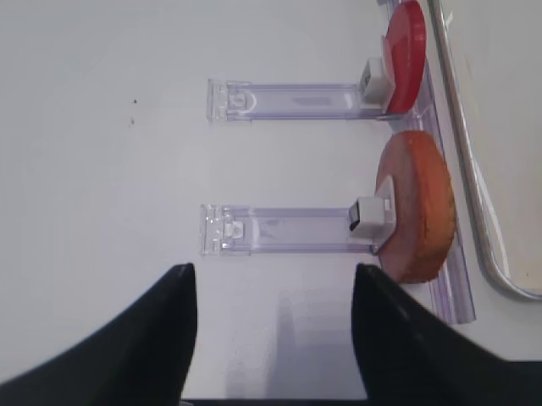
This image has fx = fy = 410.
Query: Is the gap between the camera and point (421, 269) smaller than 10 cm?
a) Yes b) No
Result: b) No
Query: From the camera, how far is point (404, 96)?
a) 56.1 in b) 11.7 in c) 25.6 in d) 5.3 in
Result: b) 11.7 in
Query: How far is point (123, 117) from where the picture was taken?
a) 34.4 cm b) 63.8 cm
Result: a) 34.4 cm
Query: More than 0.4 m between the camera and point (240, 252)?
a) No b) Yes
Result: a) No
